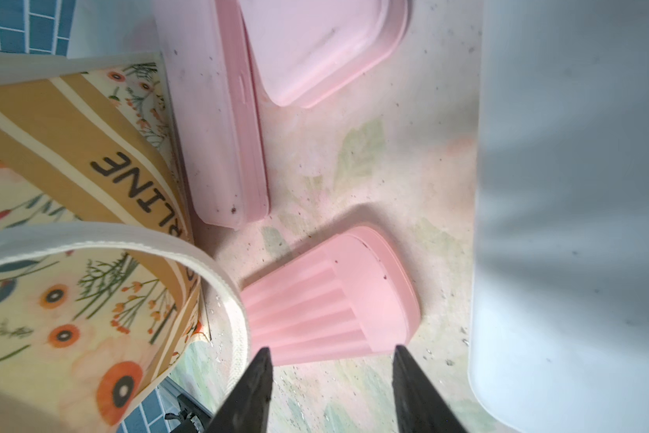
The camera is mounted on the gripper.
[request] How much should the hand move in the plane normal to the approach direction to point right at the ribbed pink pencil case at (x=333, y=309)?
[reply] 0.005m right and 0.054m down
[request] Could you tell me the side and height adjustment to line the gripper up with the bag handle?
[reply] 0.106m left and 0.009m up
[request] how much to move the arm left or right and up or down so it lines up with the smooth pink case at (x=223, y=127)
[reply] 0.079m left and 0.048m up
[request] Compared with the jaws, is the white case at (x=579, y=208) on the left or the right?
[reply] Right
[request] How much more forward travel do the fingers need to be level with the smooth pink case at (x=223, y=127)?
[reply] 0.140m
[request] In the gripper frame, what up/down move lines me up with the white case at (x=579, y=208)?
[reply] 0.049m up
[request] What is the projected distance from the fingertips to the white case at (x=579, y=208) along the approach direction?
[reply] 0.013m
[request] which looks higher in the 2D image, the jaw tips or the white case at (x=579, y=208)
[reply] The white case at (x=579, y=208)
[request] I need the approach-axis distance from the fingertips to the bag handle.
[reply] 0.055m
